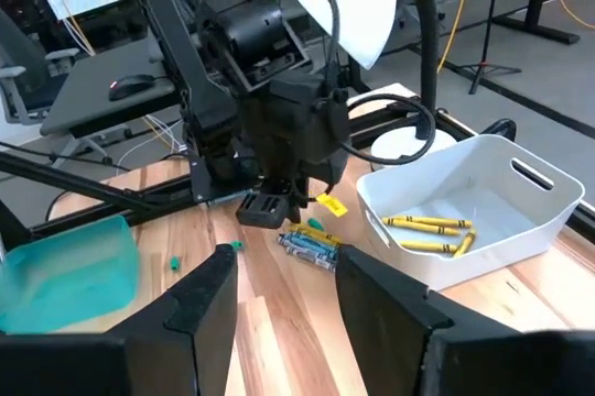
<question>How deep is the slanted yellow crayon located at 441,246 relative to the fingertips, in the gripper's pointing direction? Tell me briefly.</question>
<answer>28.2 centimeters ahead.</answer>
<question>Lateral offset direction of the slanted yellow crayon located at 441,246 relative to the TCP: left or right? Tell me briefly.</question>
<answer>I'd say right.</answer>
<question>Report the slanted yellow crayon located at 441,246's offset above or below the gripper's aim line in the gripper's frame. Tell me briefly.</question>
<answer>It's 14.8 centimeters down.</answer>
